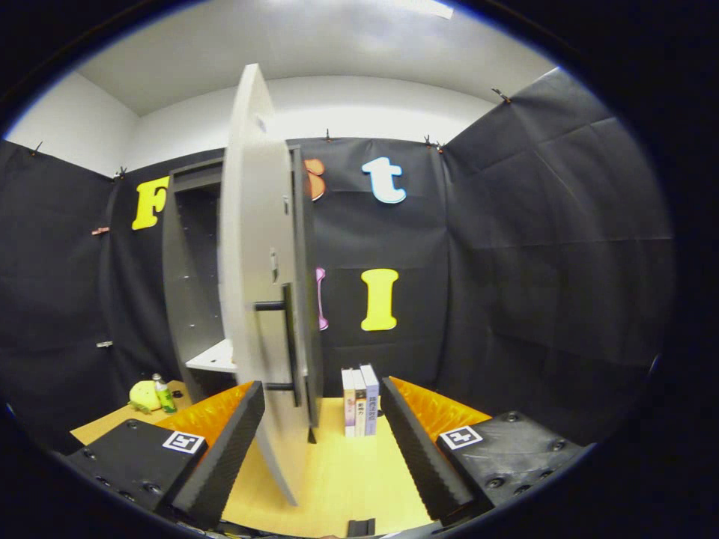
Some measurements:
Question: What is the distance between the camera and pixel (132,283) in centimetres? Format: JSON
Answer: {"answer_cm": 76.3}

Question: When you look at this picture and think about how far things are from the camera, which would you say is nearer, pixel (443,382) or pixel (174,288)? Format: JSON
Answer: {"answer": "pixel (174,288)"}

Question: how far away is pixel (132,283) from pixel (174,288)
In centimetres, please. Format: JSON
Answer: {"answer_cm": 60.6}

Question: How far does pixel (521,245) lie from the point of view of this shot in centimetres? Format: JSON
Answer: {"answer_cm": 71.3}

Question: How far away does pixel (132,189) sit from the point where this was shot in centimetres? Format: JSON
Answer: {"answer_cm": 77.3}

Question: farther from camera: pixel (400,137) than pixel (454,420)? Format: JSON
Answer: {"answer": true}

